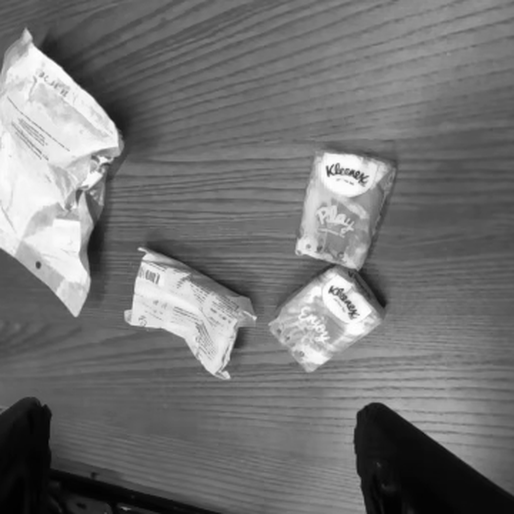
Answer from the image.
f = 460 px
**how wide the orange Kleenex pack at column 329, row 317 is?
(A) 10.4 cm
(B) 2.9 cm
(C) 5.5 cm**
C

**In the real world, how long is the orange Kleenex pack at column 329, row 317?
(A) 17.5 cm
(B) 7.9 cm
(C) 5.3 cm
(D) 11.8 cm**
B

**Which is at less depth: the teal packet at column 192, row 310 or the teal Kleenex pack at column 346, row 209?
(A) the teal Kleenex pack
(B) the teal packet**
A

